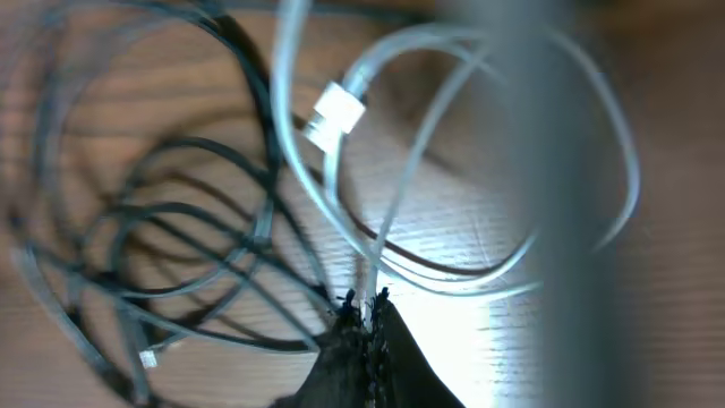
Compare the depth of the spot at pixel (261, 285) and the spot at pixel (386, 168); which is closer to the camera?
spot at pixel (386, 168)
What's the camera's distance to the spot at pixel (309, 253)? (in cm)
17.7
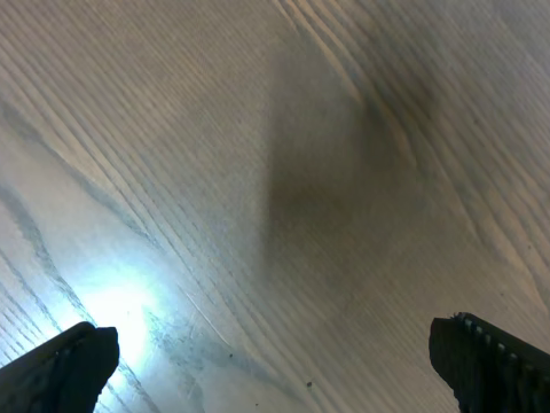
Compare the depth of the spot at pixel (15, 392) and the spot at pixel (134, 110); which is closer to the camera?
spot at pixel (15, 392)
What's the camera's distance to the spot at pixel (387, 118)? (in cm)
28.4
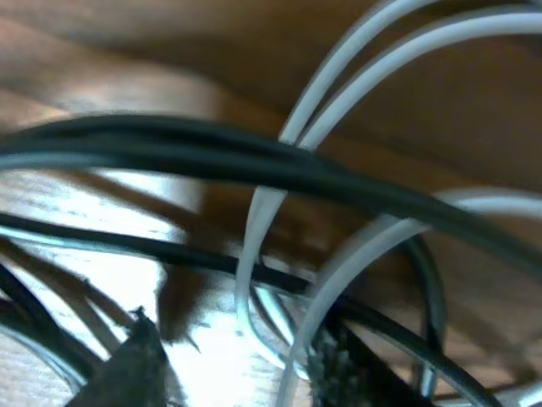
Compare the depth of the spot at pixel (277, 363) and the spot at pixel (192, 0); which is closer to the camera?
spot at pixel (192, 0)
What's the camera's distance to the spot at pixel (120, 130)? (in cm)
7.7
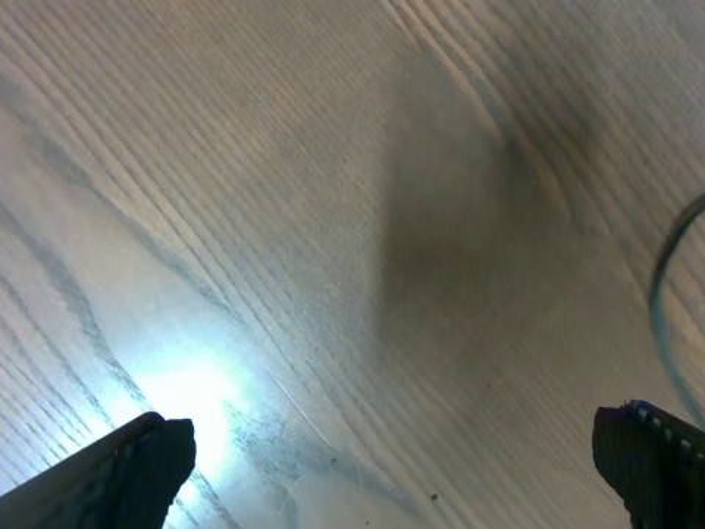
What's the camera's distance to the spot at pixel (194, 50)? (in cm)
27.3
